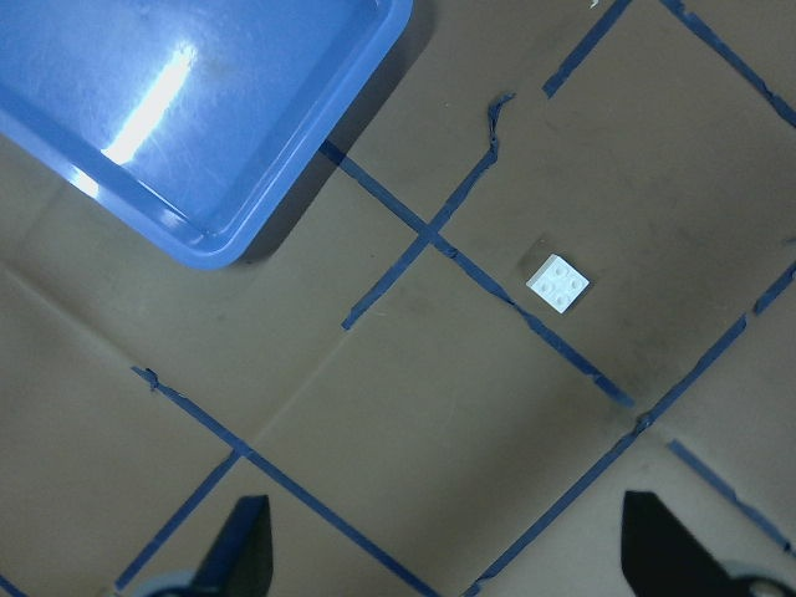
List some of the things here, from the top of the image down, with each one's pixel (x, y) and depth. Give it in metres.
blue plastic tray: [190, 122], 0.438 m
white lego brick: [557, 282], 0.435 m

